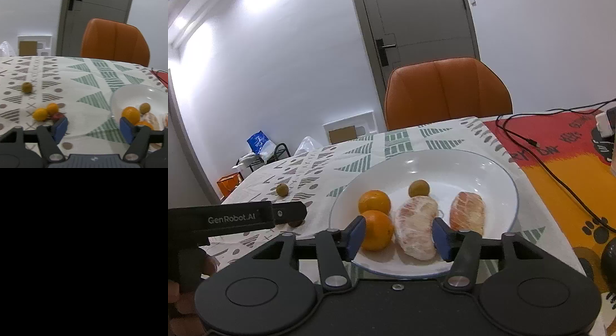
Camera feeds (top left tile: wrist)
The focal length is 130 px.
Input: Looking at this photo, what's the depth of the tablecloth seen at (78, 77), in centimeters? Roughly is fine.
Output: around 36 cm
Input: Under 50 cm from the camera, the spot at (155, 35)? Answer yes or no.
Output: no
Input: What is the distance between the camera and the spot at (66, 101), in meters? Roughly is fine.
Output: around 0.27 m
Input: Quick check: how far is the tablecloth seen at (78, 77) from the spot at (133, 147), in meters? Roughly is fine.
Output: around 0.30 m
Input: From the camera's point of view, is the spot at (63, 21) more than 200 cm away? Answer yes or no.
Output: no
